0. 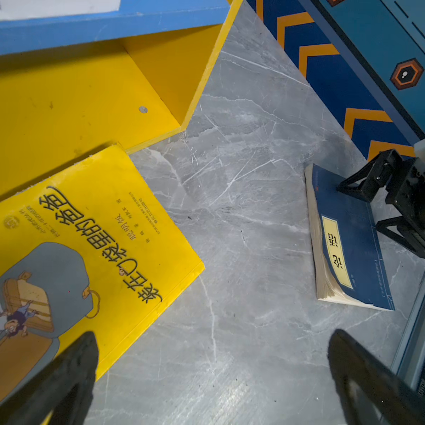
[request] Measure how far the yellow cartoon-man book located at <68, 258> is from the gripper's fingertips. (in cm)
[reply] 15
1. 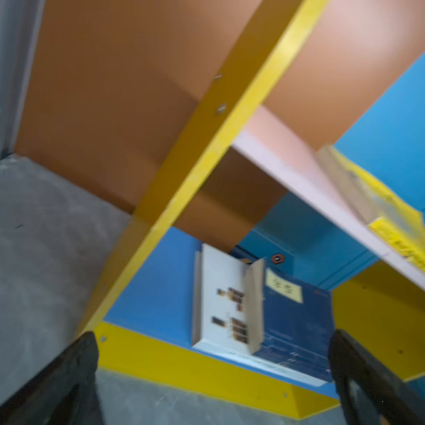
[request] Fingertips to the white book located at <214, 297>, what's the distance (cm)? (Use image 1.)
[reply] 30
